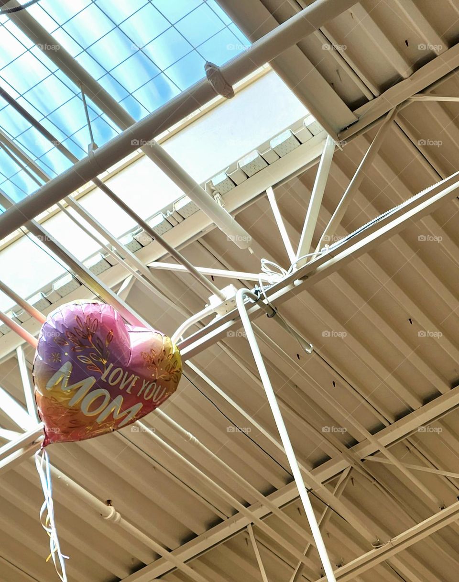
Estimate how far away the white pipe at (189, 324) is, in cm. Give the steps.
Edge pixels: (171, 340), (211, 306)
Real span ≈ 39.8 cm
Span in the image = √((211 − 171)² + (340 − 306)²) = 52 px
Focal length ≈ 660 px
Depth = focal length × real span ÷ span in the image = 660 × 39.8 ÷ 52 = 505.2 cm
